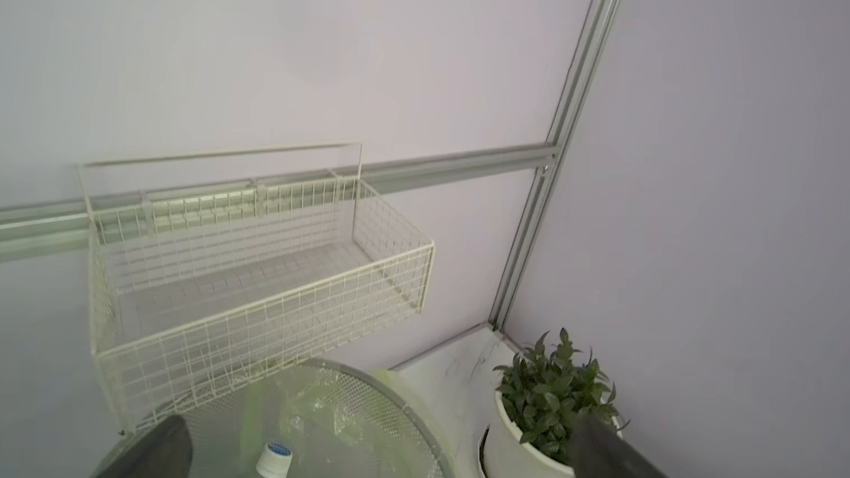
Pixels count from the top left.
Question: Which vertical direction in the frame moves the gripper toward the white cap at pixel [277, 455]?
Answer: Down.

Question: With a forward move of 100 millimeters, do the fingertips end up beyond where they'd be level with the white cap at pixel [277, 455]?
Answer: No.

